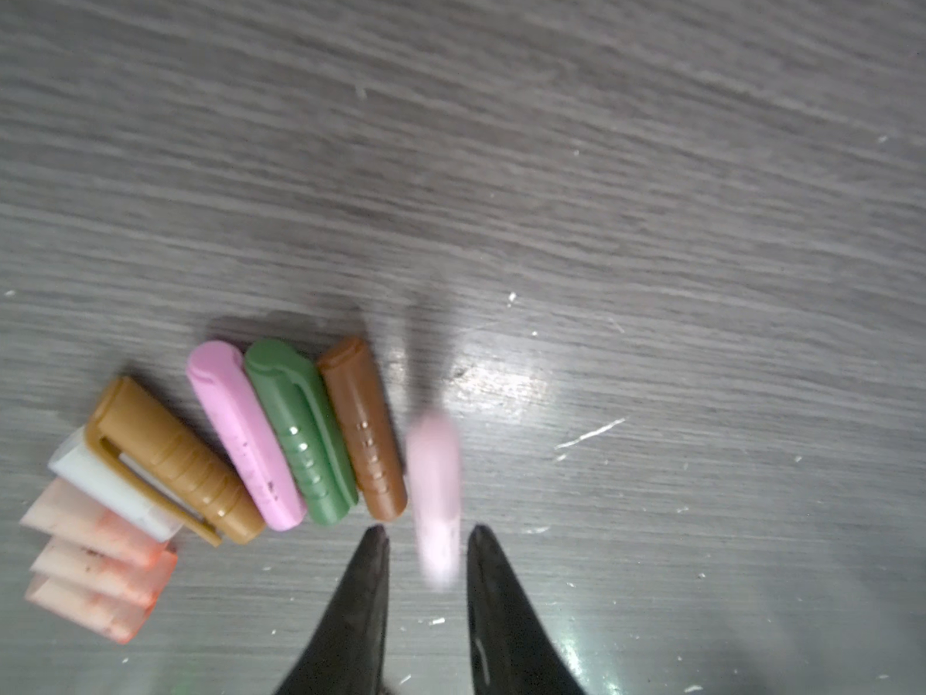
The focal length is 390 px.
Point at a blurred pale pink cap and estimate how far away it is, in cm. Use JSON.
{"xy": [434, 478], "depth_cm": 11.9}
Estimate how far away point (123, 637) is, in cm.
14.0
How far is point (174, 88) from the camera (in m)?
0.074
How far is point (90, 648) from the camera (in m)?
0.167
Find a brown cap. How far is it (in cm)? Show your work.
Location: (362, 431)
Edge pixels: (343, 437), (392, 421)
Size in the image = √((392 − 343)² + (437 − 421)²) = 52 px
Real size ≈ 1.4 cm
Depth = focal length × real size ÷ size in the image = 390 × 1.4 ÷ 52 = 10.5 cm
